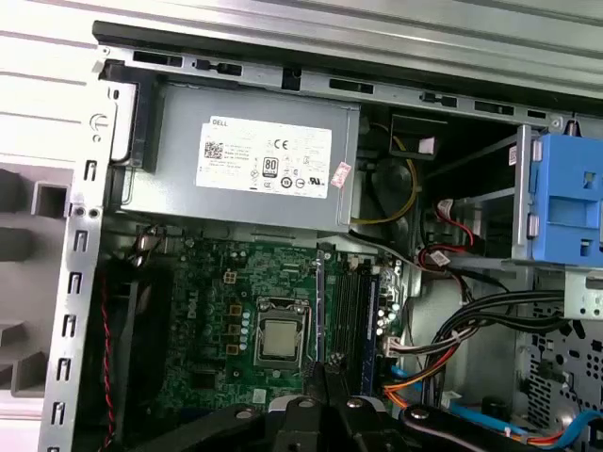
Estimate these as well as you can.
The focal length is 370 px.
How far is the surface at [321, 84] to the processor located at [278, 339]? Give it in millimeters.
242 millimeters
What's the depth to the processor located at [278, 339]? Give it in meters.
0.366 meters
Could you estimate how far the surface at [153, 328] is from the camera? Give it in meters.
0.270 meters
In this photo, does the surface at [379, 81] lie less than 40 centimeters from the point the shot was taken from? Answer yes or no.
yes
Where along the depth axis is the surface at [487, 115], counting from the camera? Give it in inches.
9.5 inches
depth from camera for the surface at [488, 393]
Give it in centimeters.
41.0 centimeters
